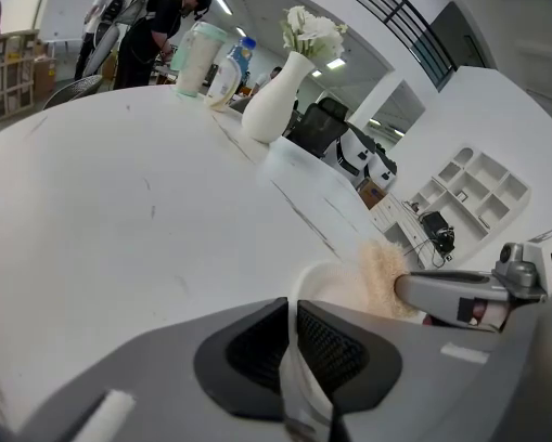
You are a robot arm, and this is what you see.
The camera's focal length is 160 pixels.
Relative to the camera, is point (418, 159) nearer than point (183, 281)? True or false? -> False.
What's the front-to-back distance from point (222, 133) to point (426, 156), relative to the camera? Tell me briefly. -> Compared with point (222, 133), point (426, 156) is farther from the lens by 1484mm.
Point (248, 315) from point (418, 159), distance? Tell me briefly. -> Point (418, 159) lies at a distance from point (248, 315) of about 3013mm.
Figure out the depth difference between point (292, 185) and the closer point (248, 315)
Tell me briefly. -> Subtracting the depth of point (248, 315) from that of point (292, 185) gives 201mm.
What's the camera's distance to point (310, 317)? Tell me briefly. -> The depth of point (310, 317) is 84mm.
